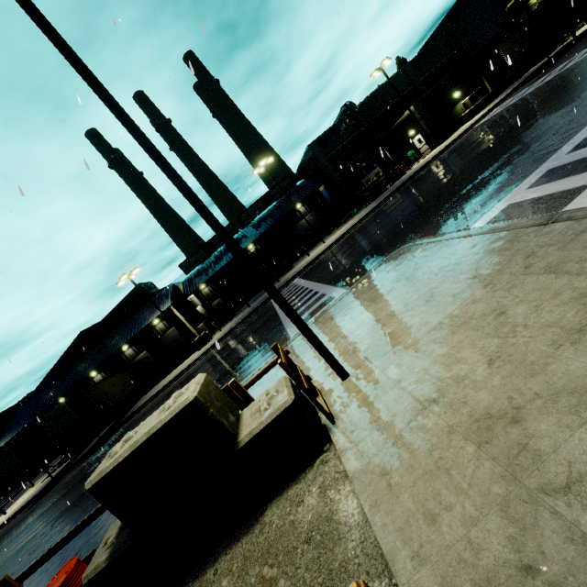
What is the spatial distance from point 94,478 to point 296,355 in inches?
202

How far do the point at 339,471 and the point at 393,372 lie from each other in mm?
1612

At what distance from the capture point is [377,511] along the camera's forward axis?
9.53ft

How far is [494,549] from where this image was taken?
2.08m

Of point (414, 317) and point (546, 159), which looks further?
point (546, 159)

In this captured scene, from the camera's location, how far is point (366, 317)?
702 cm

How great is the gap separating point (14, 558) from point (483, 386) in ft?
66.2

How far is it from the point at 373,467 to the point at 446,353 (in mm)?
1818

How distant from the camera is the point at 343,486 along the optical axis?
3.63 metres

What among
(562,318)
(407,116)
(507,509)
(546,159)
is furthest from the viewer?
(407,116)

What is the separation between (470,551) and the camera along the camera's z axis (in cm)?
216

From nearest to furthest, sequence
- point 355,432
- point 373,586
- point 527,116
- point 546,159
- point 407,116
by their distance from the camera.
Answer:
point 373,586 → point 355,432 → point 546,159 → point 527,116 → point 407,116

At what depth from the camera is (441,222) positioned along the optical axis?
998cm

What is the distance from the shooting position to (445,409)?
10.9ft

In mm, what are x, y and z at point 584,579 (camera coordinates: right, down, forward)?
(1694, 1662, 1707)

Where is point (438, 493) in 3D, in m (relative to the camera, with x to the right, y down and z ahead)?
(1.31, 1.80, 2.64)

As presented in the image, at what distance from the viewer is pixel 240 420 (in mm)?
4867

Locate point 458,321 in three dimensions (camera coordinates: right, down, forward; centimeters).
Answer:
(252, 43, 448)

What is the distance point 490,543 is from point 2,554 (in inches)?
951

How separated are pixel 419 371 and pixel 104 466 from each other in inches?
183

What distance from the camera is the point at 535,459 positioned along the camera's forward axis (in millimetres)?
2350

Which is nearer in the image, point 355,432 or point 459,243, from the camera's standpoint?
point 355,432

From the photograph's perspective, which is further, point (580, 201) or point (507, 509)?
point (580, 201)
